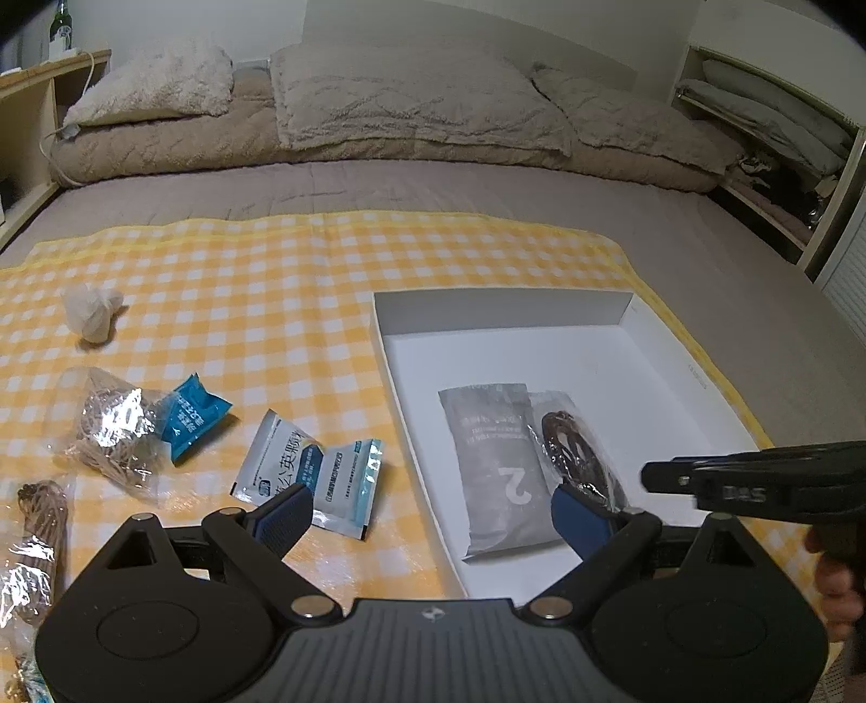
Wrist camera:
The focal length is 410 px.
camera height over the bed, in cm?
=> 26.2cm
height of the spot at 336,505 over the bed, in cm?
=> 1.8cm
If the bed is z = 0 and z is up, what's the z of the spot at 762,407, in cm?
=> 0.0cm
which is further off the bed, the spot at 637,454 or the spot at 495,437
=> the spot at 495,437
